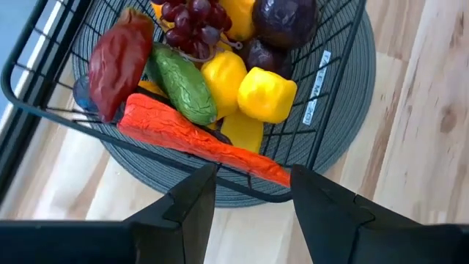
Q1. Viewing this photo on a small screen that starts at the top and scrolls down, which of the red chili located at column 122, row 48 or the orange carrot comes into view first?
A1. the red chili

Q2. To grab the orange carrot, should the operator jog the gripper to the right or left, as seen in the camera image?
A2. left

Q3. Quick one, camera's view: which side of the orange carrot is closer to the gripper, right or left?
A3. right

Q4. Measuring in pixels up from the bottom edge of the photo, is the orange carrot at a lesser height than the red chili located at column 122, row 48?
A4. yes

